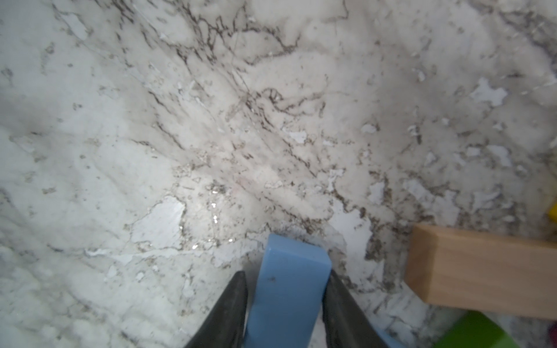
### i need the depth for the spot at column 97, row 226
About 98mm.

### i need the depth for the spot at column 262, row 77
About 93mm.

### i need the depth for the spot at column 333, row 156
About 95mm.

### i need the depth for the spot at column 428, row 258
About 85mm.

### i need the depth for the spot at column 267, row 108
About 94mm.

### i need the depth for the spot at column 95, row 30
About 92mm.

